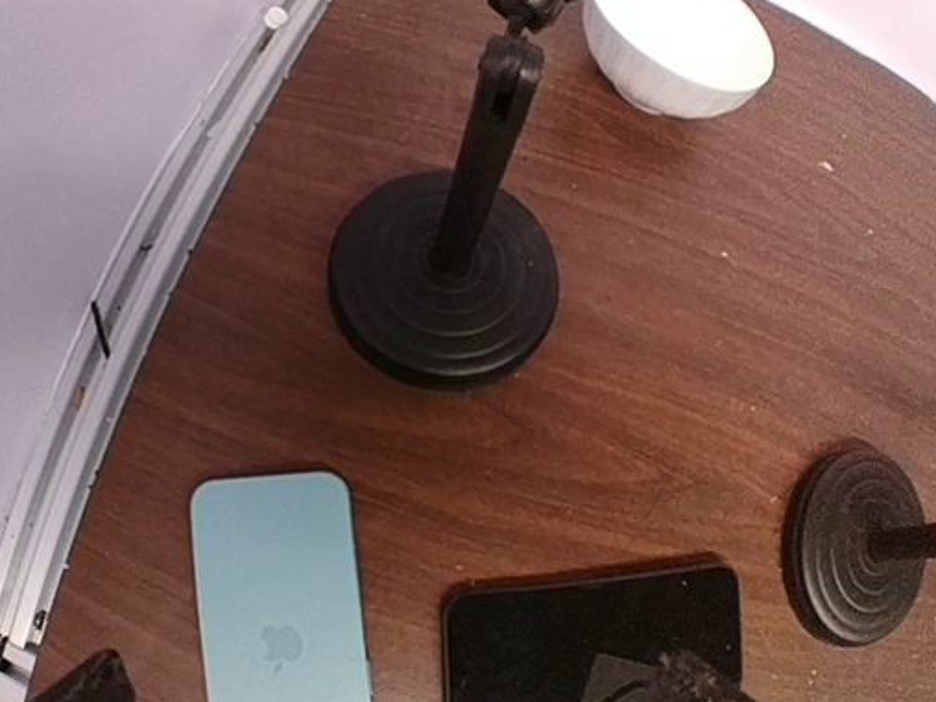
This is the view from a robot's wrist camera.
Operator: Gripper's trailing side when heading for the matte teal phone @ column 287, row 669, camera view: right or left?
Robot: right
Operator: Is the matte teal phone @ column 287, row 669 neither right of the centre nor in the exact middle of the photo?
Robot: yes
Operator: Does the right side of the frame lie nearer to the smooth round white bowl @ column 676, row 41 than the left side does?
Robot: yes
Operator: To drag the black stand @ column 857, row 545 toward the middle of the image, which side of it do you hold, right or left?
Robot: left
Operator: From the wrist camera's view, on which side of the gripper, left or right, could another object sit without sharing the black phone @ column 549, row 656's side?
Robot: left
